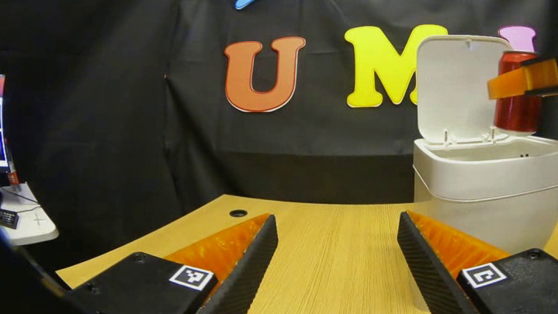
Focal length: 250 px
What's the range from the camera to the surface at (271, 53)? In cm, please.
82.1 centimetres.

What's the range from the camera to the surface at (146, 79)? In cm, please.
82.4 centimetres.

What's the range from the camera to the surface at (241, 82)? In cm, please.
86.6 centimetres.

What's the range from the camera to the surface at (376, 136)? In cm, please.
72.3 centimetres.

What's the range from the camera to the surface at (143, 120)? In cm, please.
83.7 centimetres.

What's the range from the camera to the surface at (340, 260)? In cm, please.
45.8 centimetres.

